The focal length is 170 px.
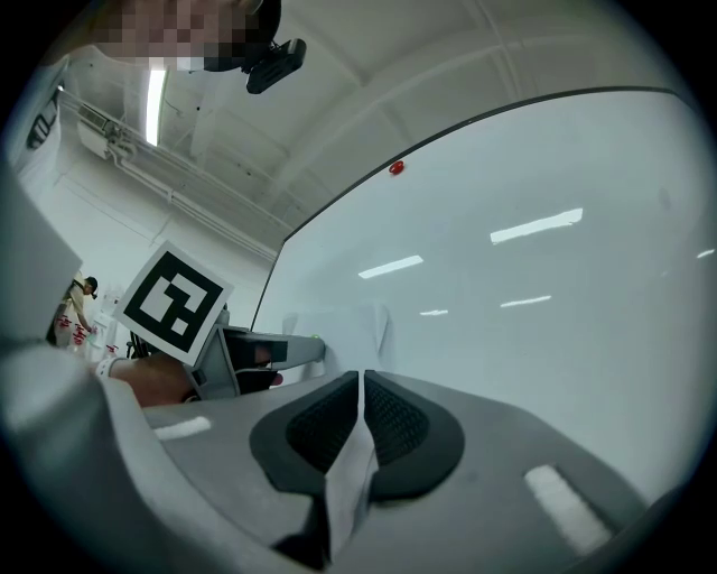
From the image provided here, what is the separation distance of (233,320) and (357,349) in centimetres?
320.2

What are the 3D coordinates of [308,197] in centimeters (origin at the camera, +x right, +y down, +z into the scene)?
(-87.5, -152.3, 270.8)

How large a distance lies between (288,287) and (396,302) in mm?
279

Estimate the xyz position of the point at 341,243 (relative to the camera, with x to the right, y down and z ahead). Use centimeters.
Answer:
(-2.9, -6.8, 27.6)

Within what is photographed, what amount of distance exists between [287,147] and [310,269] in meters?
2.69

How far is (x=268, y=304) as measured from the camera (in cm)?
41.9

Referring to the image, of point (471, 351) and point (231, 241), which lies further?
point (231, 241)

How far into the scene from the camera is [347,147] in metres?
1.89

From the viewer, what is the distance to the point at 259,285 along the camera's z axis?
292.7 cm

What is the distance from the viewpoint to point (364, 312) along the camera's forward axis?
0.18 meters

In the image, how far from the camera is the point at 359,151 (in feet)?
6.32

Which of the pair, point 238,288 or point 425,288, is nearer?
point 425,288

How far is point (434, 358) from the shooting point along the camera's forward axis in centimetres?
11.2

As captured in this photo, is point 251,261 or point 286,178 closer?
point 286,178

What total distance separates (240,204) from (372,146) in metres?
2.36

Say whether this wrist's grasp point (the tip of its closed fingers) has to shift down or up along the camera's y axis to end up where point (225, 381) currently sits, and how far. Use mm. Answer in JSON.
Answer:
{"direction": "down", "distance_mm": 25}

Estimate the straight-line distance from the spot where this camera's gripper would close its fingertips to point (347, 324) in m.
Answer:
0.08

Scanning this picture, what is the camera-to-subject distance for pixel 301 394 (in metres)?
0.07

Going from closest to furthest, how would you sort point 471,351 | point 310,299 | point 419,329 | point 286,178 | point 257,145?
point 471,351 < point 419,329 < point 310,299 < point 257,145 < point 286,178

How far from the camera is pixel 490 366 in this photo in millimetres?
85

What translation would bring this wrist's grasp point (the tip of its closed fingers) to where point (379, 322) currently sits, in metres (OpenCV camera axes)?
(0.027, -0.017, 0.053)

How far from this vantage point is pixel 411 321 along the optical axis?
13.8 centimetres

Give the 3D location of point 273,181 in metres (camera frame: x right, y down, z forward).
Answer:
(-1.400, -1.716, 2.370)

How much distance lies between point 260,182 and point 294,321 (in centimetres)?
318.4

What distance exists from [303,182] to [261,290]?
2.07 metres

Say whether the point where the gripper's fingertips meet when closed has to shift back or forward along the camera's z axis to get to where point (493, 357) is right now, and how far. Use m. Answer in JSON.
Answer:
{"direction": "back", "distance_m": 0.021}

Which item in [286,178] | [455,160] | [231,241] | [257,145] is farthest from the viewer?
[231,241]
